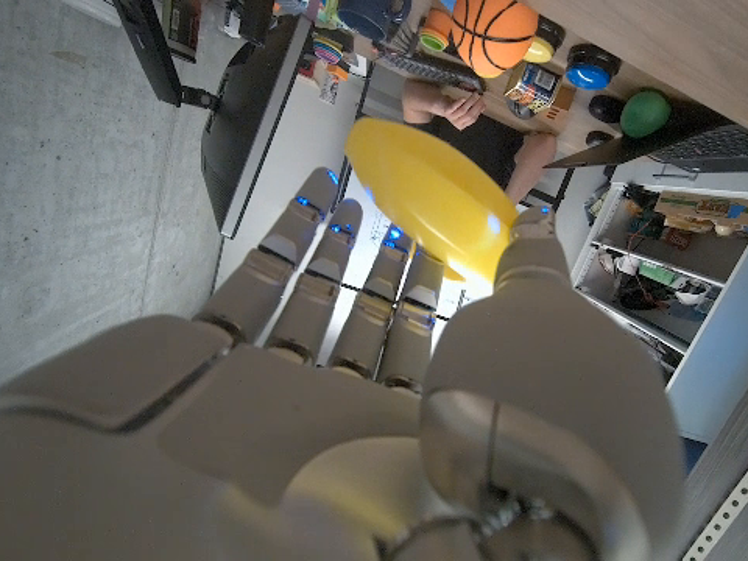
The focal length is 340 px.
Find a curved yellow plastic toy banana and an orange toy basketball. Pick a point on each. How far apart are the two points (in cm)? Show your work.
Curved yellow plastic toy banana: pixel (429, 198), depth ≈ 12.8 cm
Orange toy basketball: pixel (497, 25), depth ≈ 43.1 cm
Gap across the image ≈ 29.2 cm
Depth gap = 43.1 - 12.8 = 30.3 cm
Distance = √(gap across the image² + depth gap²) = √(29.2² + 30.3²) = 42.1 cm
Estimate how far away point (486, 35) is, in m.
0.437
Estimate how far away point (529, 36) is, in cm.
45.1
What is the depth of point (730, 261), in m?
1.514
